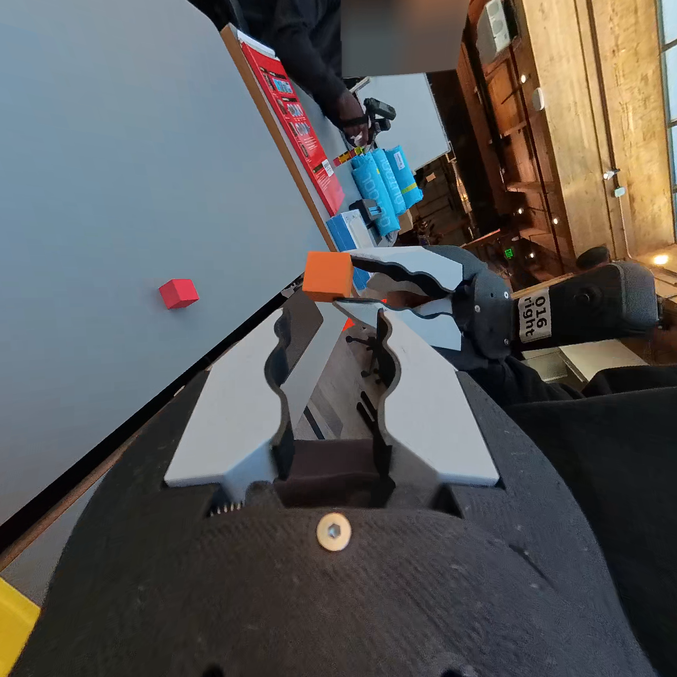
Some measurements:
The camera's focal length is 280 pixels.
Determine whether pixel (275,108) is located at a distance greater than 0.3 m from the camera. Answer yes or no. -> Yes.
Pixel (593,175): how much farther than pixel (253,449)? (in m) Digits only. -> 3.95
Out of pixel (350,444) and pixel (662,318), which one is the farther away? -> pixel (662,318)
Depth to pixel (596,41), please. (in m) Digits only. -> 3.45
